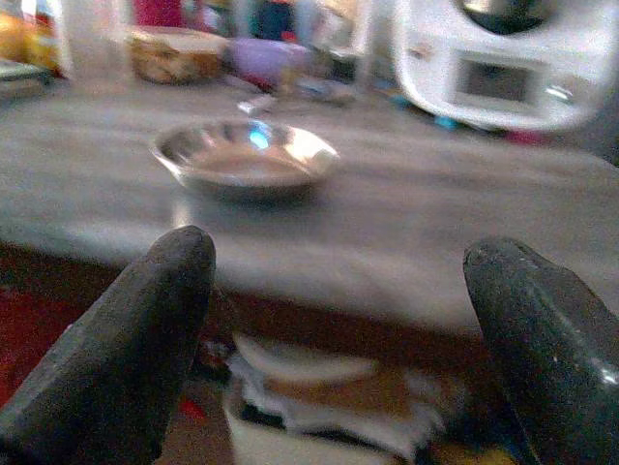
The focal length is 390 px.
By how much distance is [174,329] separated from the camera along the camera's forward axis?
0.073 m

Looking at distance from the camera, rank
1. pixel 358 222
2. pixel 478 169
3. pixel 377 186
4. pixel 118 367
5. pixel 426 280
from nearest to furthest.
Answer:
pixel 118 367
pixel 426 280
pixel 358 222
pixel 377 186
pixel 478 169

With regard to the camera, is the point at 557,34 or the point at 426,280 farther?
the point at 557,34

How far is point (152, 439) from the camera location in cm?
6.6

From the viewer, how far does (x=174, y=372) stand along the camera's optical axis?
7.3 cm

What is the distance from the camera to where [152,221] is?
22.0 centimetres

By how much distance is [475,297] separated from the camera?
95 mm

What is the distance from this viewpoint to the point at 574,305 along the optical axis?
0.067 m

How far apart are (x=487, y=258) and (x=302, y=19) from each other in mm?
747

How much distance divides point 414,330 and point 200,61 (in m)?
0.539

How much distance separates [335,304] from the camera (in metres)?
0.196

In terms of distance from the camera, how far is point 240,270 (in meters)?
0.198

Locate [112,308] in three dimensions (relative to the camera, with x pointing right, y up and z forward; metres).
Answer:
(-0.033, -0.013, 0.065)

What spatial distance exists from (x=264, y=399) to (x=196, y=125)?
1.557 feet

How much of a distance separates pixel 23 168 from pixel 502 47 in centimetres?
53.9

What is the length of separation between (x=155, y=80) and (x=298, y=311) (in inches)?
18.25

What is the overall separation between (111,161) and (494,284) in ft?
0.922

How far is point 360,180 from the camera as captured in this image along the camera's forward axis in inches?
12.01

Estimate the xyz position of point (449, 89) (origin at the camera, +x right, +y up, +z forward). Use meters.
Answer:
(0.177, 0.178, 0.507)

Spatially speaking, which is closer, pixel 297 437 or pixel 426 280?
pixel 426 280

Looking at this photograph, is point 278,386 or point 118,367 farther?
point 278,386

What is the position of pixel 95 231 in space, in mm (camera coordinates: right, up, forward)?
(-115, -2, 207)

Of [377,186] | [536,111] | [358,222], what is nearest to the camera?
[358,222]
